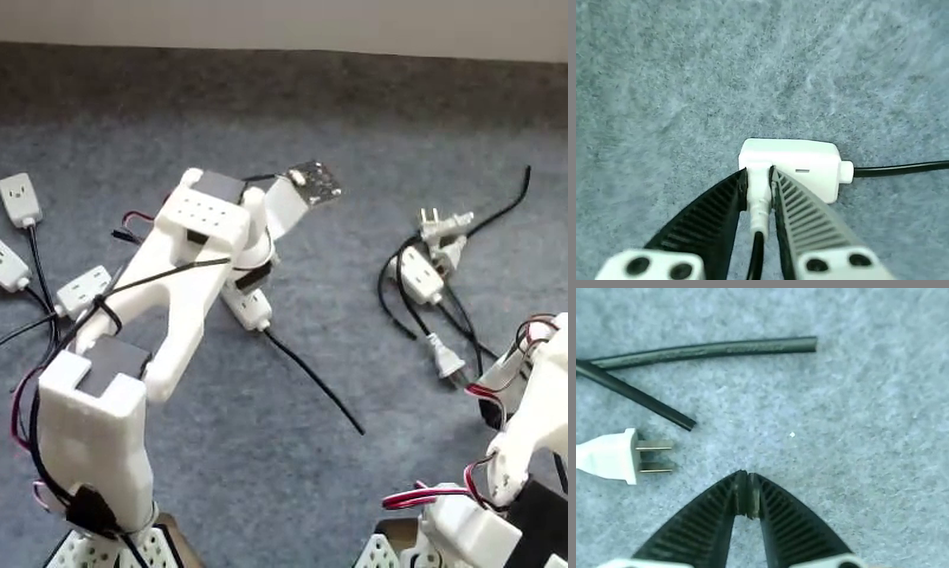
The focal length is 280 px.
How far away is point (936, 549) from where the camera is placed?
0.155m

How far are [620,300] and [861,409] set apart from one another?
0.099 meters

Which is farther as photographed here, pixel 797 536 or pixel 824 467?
pixel 824 467

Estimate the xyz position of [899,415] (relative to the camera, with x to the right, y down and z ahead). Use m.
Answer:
(0.058, -0.005, 0.116)

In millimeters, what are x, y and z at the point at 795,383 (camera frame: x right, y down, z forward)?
(13, -18, 109)

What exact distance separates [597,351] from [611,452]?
0.039 meters

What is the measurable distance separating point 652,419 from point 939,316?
0.118m

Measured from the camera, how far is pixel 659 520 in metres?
0.149

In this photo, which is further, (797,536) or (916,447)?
(916,447)

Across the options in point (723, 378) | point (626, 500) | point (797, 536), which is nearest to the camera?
point (797, 536)

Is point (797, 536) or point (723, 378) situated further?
point (723, 378)

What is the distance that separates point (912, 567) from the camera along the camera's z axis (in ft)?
0.528

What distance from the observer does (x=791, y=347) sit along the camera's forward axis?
0.309 ft

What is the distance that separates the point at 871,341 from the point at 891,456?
0.055m

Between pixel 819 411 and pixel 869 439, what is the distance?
28 millimetres

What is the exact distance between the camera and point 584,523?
0.150m

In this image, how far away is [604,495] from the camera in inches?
5.56

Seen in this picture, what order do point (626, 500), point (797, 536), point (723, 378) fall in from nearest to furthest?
point (797, 536)
point (723, 378)
point (626, 500)

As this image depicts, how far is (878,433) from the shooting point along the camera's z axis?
0.395 feet

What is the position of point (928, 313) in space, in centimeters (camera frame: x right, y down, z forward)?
(5.8, -4.0, 9.6)

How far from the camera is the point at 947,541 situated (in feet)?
0.501

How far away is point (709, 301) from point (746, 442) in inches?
2.27

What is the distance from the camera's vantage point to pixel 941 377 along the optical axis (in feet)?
0.355
